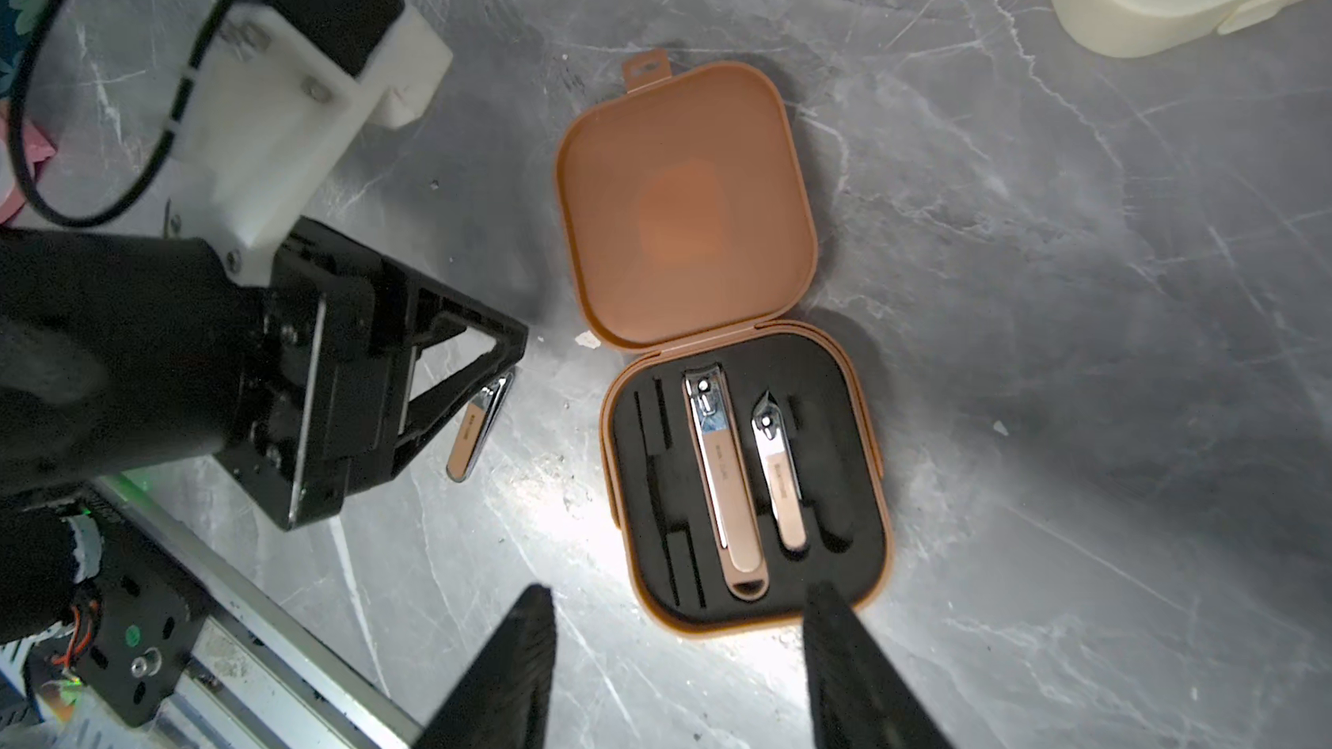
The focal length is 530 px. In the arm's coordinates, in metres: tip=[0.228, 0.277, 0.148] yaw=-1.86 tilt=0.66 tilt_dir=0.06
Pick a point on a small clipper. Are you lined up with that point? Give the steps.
Small clipper: at (715, 439)
Spot straight below the gripper: (735, 499)
Gap right in the picture ~ -0.008 m
Gap up in the picture ~ 0.022 m
Picture right, in the arm's axes = (cos(yaw), sin(yaw)) = (cos(-1.86), sin(-1.86)) = (-0.285, -0.958)
Picture up, in the arm's axes = (-sin(yaw), cos(yaw)) = (0.958, -0.285)
Move = gap right * picture right + gap up * picture up = -0.008 * (-0.285, -0.958) + 0.022 * (0.958, -0.285) = (0.023, 0.001) m
Target = tip + move = (0.228, 0.277) + (0.023, 0.001) = (0.251, 0.278) m
Length of the move = sqrt(0.023**2 + 0.001**2) = 0.023 m
Lined up (within 0.02 m)? 0.023 >= 0.02, so no
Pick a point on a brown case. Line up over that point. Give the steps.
Brown case: at (678, 175)
Spot straight below the gripper: (735, 499)
Gap right in the picture ~ -0.022 m
Gap up in the picture ~ 0.128 m
Picture right, in the arm's axes = (cos(yaw), sin(yaw)) = (cos(-1.86), sin(-1.86)) = (-0.285, -0.958)
Picture up, in the arm's axes = (-sin(yaw), cos(yaw)) = (0.958, -0.285)
Move = gap right * picture right + gap up * picture up = -0.022 * (-0.285, -0.958) + 0.128 * (0.958, -0.285) = (0.129, -0.015) m
Target = tip + move = (0.228, 0.277) + (0.129, -0.015) = (0.357, 0.262) m
Length of the move = sqrt(0.129**2 + (-0.015)**2) = 0.130 m
Lined up to begin with (within 0.02 m)? 0.130 >= 0.02, so no
